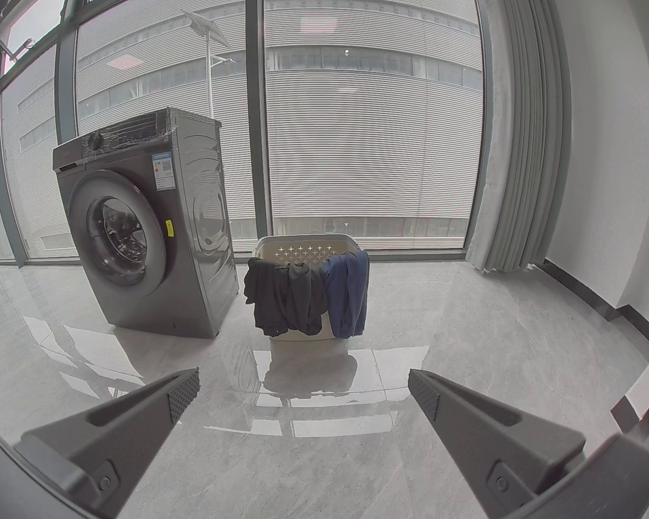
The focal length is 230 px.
> I want to know how far the spot at pixel (292,185) is from the camera. I need it in cm.
135 centimetres
> Check whether the spot at pixel (295,203) lies at a greater depth than the spot at pixel (396,445).
yes
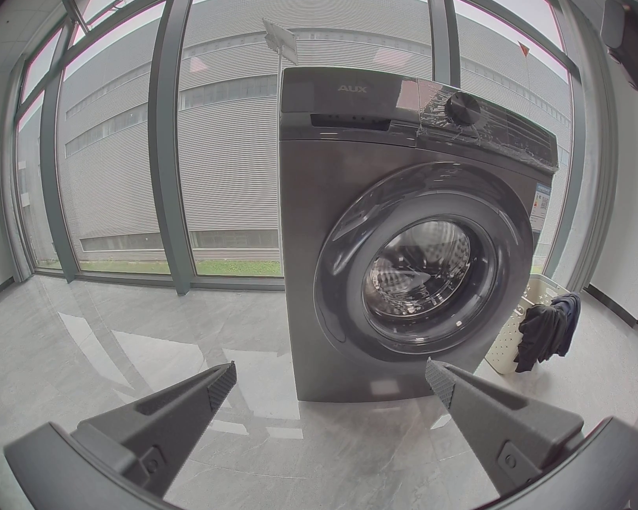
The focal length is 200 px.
> I want to know how far the spot at pixel (302,106) is from the camera. I need it in cm.
26 centimetres
> Check whether the spot at pixel (217,239) lies at a greater depth than the spot at pixel (330,101).
yes
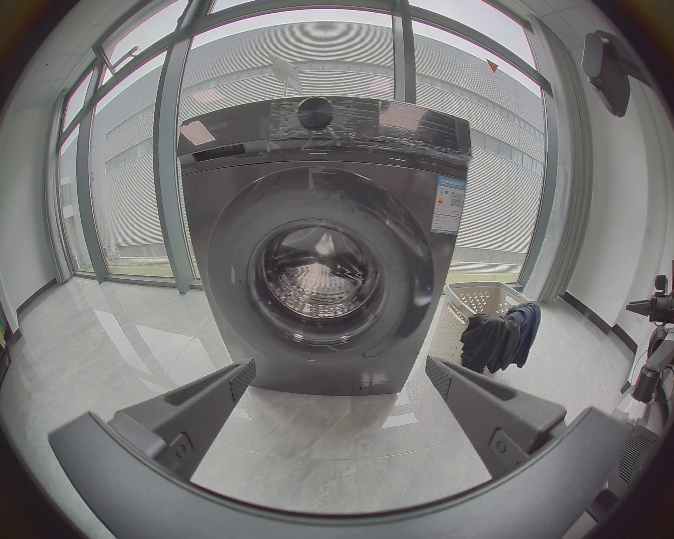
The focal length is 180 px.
> I want to know how far the spot at pixel (441,150) is from the camera. I need it in cm.
26 centimetres
> Check whether the spot at pixel (409,386) lies at a greater depth than the spot at pixel (368,308).
yes
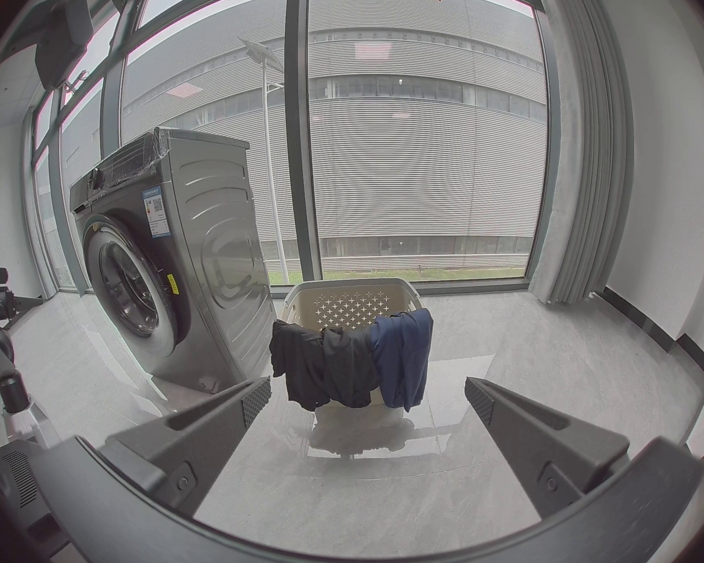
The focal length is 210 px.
> I want to know how far the spot at pixel (361,312) is from the camera. I need it in cm.
75 centimetres
> Check whether the spot at pixel (257,276) lies at a greater depth than the spot at pixel (479,281).
no
